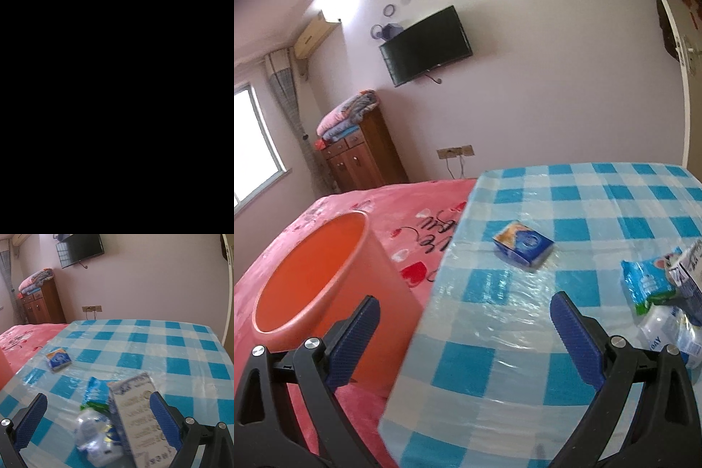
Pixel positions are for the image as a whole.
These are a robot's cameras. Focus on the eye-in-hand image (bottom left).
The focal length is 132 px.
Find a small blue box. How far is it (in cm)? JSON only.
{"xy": [59, 359], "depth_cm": 33.2}
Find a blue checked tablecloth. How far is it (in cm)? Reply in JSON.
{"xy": [173, 364], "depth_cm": 26.4}
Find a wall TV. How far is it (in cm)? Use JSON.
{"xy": [84, 246], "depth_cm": 114.3}
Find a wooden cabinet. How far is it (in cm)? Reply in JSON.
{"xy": [41, 304], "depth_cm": 189.6}
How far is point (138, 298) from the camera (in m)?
1.357
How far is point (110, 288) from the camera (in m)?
1.454
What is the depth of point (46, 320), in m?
2.061
